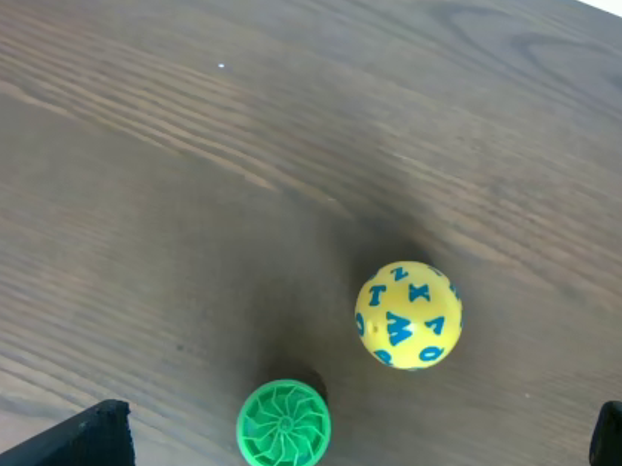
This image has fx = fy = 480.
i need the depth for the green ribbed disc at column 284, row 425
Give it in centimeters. It's roughly 26.3 centimeters from the lens.
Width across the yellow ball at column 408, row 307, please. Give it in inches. Something like 2.4 inches.
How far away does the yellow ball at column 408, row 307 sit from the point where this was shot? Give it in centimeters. Roughly 26.4 centimeters.
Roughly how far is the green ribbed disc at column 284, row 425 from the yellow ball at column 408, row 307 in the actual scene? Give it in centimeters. Best guess: 9.3 centimeters.
